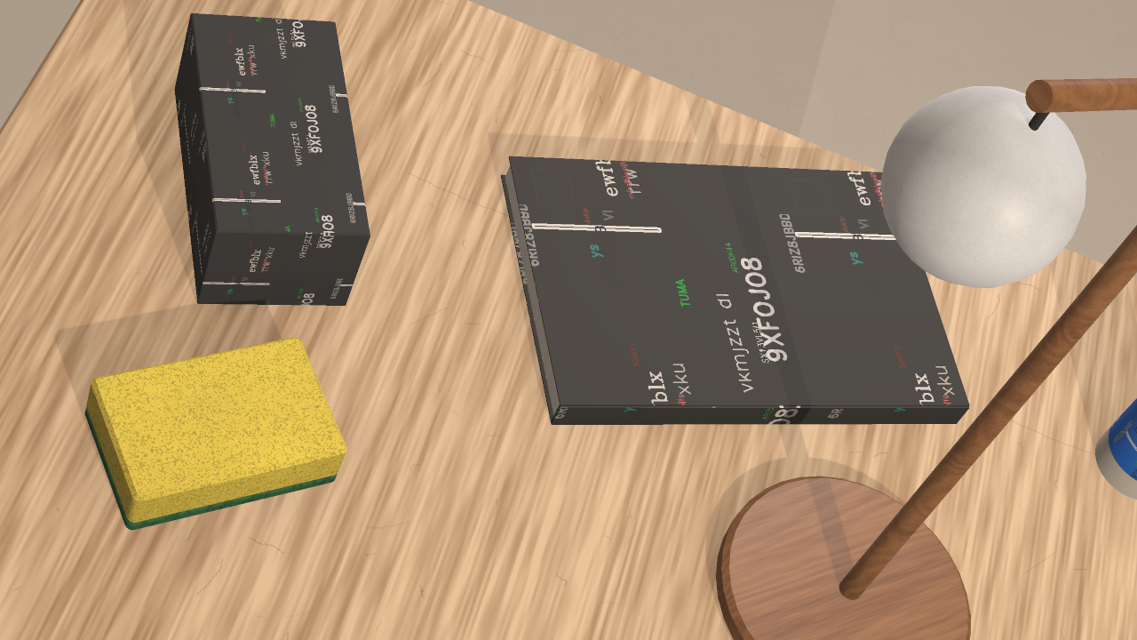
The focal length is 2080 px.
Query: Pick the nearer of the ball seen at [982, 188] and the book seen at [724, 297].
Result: ball
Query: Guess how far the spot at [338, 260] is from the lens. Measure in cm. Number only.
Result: 102.3
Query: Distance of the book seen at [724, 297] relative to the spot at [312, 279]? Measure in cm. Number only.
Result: 22.5
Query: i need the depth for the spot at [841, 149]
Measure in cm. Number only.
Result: 254.7
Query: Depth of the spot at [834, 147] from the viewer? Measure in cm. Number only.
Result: 254.6
